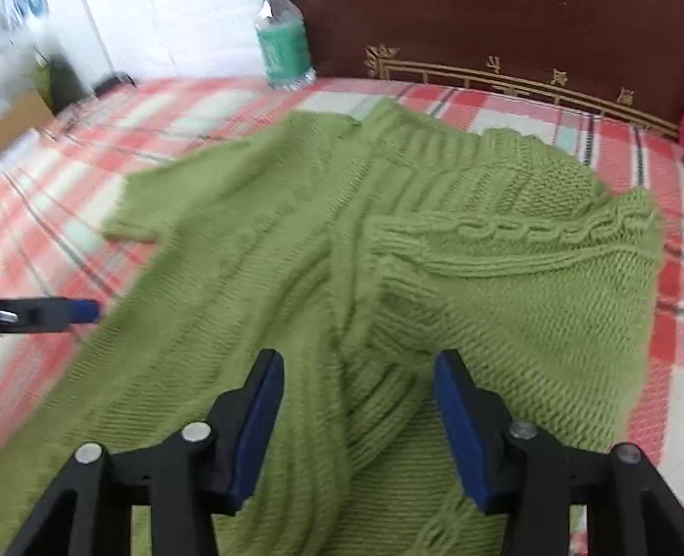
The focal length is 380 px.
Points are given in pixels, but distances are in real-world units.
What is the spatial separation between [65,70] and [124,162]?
0.95 meters

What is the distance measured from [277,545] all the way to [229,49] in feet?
2.13

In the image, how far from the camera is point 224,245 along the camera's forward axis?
0.816 feet

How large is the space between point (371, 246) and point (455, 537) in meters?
0.14

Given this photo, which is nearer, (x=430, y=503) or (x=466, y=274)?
(x=430, y=503)

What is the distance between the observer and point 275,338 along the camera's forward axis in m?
0.19

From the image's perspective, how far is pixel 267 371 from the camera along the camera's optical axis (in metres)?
0.10

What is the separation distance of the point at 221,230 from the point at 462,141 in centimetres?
17.9

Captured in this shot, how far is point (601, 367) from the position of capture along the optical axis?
0.12m

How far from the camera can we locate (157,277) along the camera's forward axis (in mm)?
243

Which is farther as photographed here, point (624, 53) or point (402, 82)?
point (402, 82)

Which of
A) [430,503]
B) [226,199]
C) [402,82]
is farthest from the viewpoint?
[402,82]

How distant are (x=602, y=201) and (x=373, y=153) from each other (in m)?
0.16

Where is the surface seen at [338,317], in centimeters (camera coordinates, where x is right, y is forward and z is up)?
(-0.2, 18.0, -1.9)

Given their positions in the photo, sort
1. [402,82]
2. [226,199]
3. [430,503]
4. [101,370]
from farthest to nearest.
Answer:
[402,82]
[226,199]
[101,370]
[430,503]

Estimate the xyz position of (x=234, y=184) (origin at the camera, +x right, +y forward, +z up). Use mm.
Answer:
(-84, 276, 71)

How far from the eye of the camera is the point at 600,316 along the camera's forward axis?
136 mm

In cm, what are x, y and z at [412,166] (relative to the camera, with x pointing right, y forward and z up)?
(4.6, 23.9, 7.4)

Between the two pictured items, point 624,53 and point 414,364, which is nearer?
point 414,364

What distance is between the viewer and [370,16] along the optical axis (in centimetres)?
35.4

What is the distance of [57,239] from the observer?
35.1 cm

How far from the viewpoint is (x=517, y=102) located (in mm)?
305

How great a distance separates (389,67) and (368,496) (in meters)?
0.43
